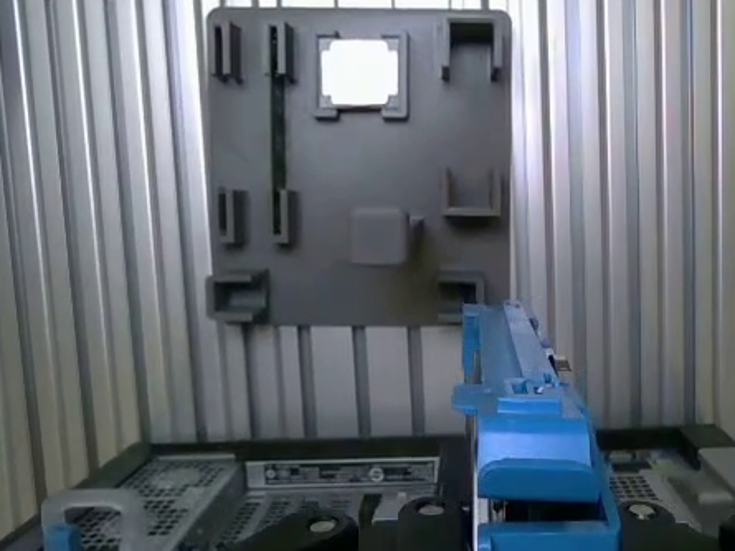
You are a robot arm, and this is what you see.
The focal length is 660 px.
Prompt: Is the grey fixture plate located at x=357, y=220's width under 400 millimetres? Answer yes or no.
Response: Yes.

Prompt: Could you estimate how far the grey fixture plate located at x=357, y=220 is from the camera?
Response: 0.317 metres.

